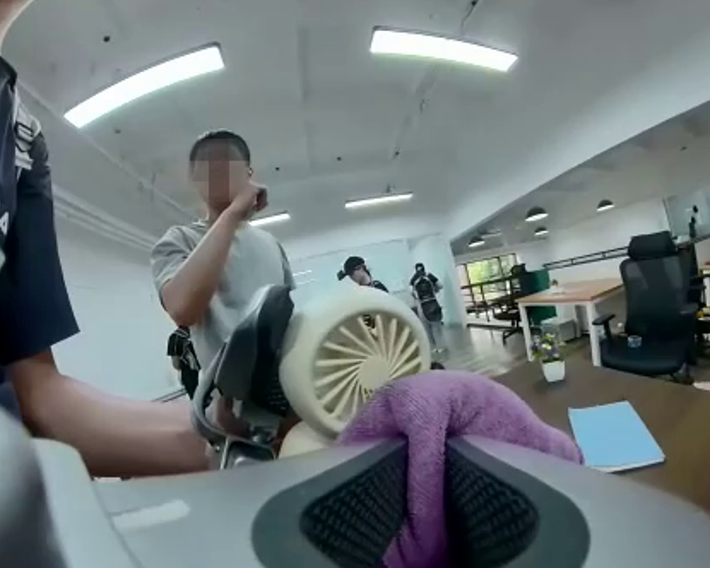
Q: Of the two, the surface at <510, 106> and the cloth at <435, 425>, which is closest to the camera?
A: cloth at <435, 425>
Q: Can you tell how far the surface at <455, 348> is from the camera in m? Digits only.
A: 4.00
Q: From this vantage point, how far off is the surface at <315, 404> in m? Digits only.
A: 0.10
Q: Camera-to-surface at <466, 262> range in m? Digits only.
A: 5.57
Q: What depth does the camera see the surface at <236, 401> at in m? Digits only.
A: 0.15
